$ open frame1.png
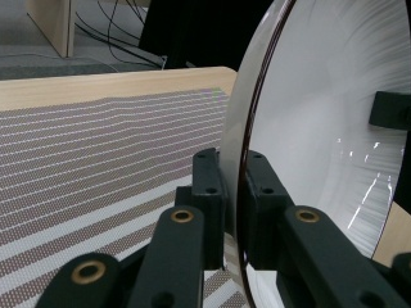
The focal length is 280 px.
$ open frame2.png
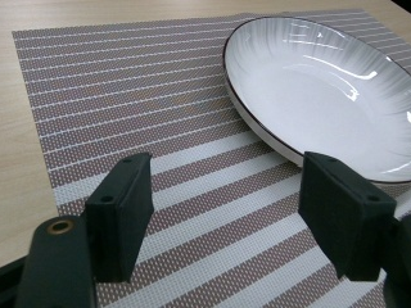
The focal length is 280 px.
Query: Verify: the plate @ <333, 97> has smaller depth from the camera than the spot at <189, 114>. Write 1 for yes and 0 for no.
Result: 0
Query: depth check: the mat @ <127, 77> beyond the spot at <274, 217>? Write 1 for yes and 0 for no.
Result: 1
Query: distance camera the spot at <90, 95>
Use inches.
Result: 7.9 inches
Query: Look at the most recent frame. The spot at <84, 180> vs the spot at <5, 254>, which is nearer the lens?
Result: the spot at <5, 254>
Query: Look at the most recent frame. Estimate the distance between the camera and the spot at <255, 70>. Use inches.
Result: 9.7 inches
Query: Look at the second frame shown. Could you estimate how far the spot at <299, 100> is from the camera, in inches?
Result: 9.6 inches
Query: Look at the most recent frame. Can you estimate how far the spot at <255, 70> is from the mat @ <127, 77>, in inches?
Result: 4.3 inches
